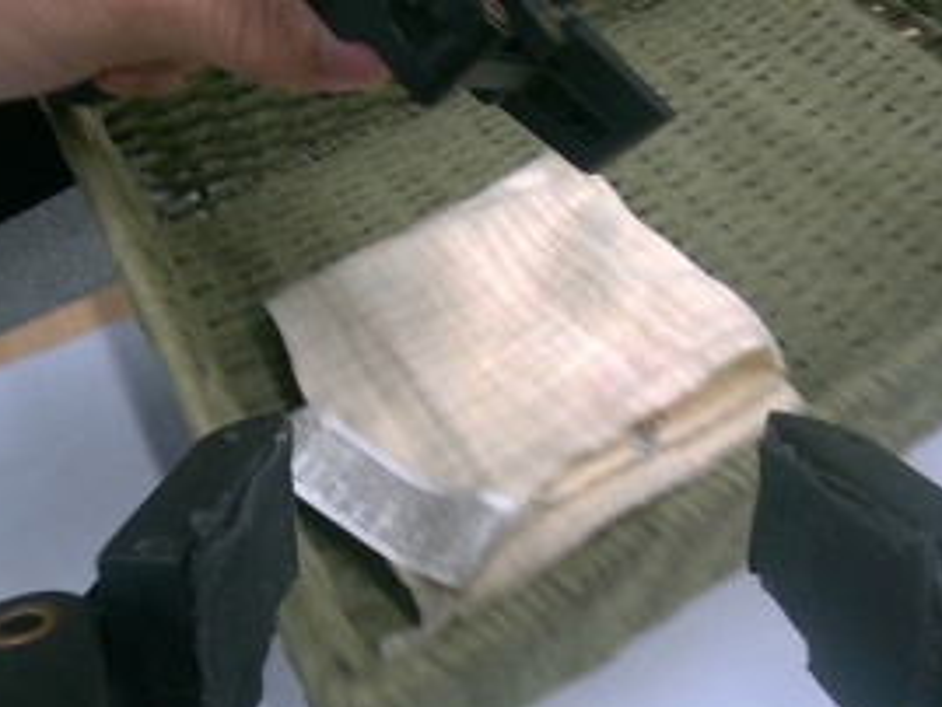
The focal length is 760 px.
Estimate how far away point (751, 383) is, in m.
0.246
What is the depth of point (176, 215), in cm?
33.2
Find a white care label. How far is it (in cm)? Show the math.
Position in the image: (428, 523)
Edges: (368, 544), (403, 467)
Apparent size = sqrt((403 - 368)^2 + (544 - 467)^2) = 85 px
True size ≈ 2.7 cm
Depth = focal length * true size / apparent size = 760 * 2.7 / 85 = 24.1 cm
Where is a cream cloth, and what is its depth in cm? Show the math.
Position in the image: (527, 348)
Edges: (382, 448), (701, 272)
Apparent size = sqrt((701 - 382)^2 + (448 - 272)^2) = 364 px
True size ≈ 12.2 cm
Depth = focal length * true size / apparent size = 760 * 12.2 / 364 = 25.5 cm
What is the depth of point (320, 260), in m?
0.317
